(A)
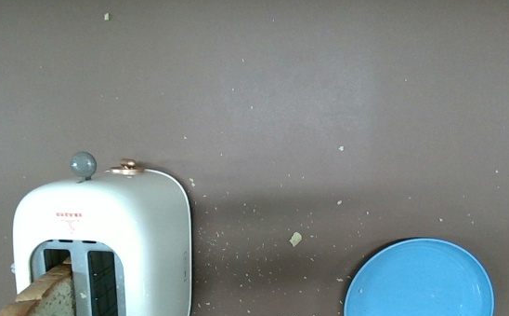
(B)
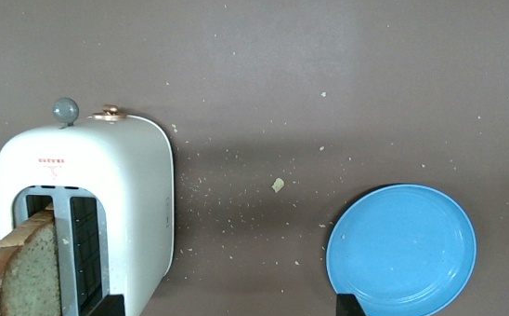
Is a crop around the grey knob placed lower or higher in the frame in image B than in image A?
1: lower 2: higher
2: higher
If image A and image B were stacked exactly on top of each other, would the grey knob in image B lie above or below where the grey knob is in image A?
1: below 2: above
2: above
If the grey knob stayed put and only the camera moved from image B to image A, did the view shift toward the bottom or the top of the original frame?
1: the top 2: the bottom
1: the top
